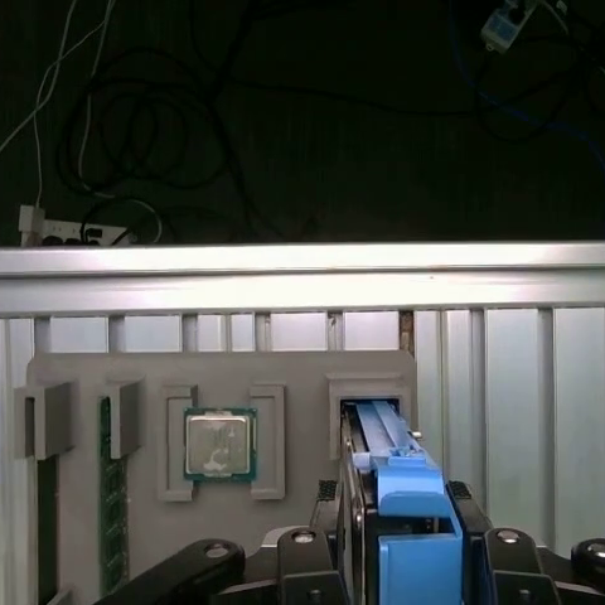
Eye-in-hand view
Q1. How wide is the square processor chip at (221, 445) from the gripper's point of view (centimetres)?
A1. 3.6 cm

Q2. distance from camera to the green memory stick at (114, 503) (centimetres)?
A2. 24.6 cm

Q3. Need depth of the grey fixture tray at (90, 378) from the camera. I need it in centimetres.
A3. 26.2 cm

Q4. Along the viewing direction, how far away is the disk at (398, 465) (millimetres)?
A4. 139 mm

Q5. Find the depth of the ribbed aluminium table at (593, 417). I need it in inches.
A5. 11.2 in

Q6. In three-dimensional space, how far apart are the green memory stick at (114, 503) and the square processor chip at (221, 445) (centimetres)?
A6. 5.9 cm

